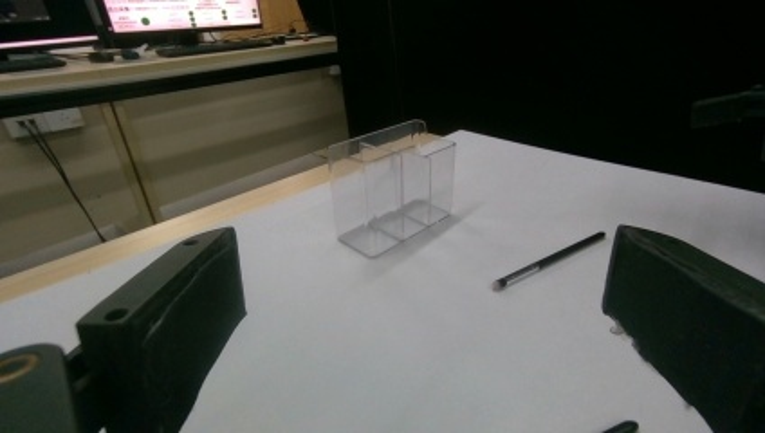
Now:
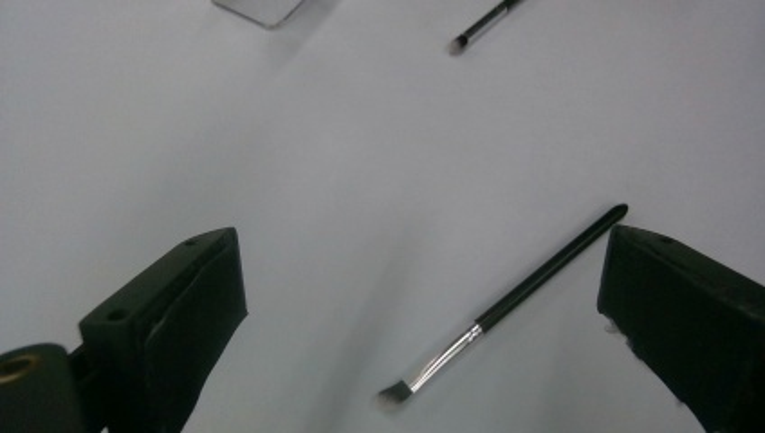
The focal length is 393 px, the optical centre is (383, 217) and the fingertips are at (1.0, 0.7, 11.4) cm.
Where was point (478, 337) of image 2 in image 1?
out of view
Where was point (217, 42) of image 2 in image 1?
[333, 261]
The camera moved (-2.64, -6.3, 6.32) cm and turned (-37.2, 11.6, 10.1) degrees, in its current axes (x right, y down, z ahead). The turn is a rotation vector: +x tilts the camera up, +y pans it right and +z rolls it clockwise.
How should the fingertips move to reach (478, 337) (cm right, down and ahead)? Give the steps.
Same point in image 1: out of view, so can't triangulate
Depth: about 17.7 cm
Right of the camera = (x - centre x) * depth / focal length = (478 - 383) * 17.7 / 393 = 4.3 cm
Down from the camera = (y - centre y) * depth / focal length = (337 - 217) * 17.7 / 393 = 5.4 cm
Offset = (right, down, depth) - fingertips = (4.3, 5.4, 17.7) - (1.0, 0.7, 11.4) = (3.3, 4.7, 6.3) cm
Would closing now pinch that exact spot? no
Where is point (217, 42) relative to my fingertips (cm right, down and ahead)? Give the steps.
Same point in image 1: (333, 261)
Lens distortion: small
Without the rotation = (333, 261) rotated by (37.2, -11.6, -10.1) degrees = (216, -3)
Disparity in y = -3 - 42 = -45 px
Pixels from centre = -3 - 217 = -220 px
Depth = (focal length * move down - pixels from centre * move ahead) / disparity = (393 * (-6.3) - (-220) * 6.32) / (-45) = (-2475.9 - (-1390.4)) / (-45) = -1085.5 / (-45) = 24.1 cm
Right of the camera = (x - centre x) * depth / focal length = (217 - 383) * 24.1 / 393 = -10.2 cm
Down from the camera = (y - centre y) * depth / focal length = (42 - 217) * 24.1 / 393 = -10.7 cm
Offset = (right, down, depth) - fingertips = (-10.2, -10.7, 24.1) - (1.0, 0.7, 11.4) = (-11.2, -11.4, 12.7) cm
Would closing now pinch that exact spot? no
